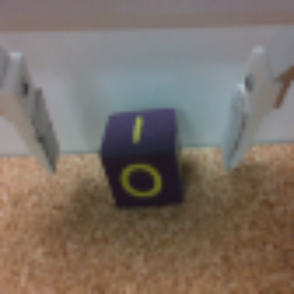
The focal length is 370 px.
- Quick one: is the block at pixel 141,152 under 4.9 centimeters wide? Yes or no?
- Yes
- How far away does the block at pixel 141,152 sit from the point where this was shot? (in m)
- Somewhere near 0.168 meters.
